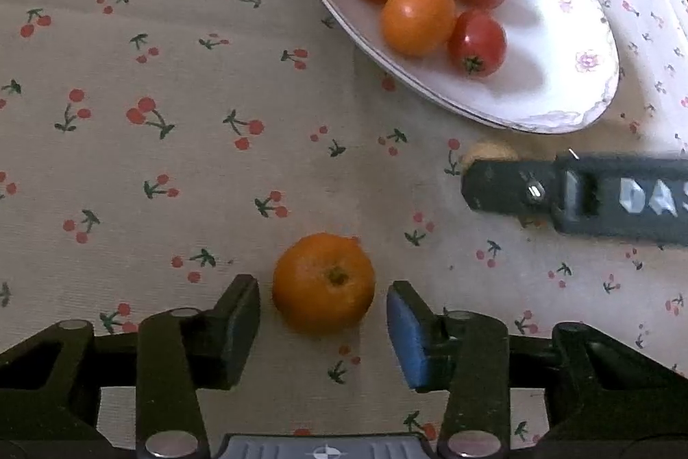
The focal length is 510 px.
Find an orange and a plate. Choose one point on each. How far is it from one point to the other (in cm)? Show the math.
Orange: pixel (323, 282), depth ≈ 15.7 cm
Plate: pixel (568, 95), depth ≈ 23.7 cm
Offset across the image ≈ 14.4 cm
Depth offset = 23.7 - 15.7 = 8.0 cm
Total distance = √(offset across the image² + depth offset²) = √(14.4² + 8.0²) = 16.5 cm
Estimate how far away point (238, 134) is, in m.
0.196
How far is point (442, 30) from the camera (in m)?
0.214
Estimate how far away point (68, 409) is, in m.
0.064
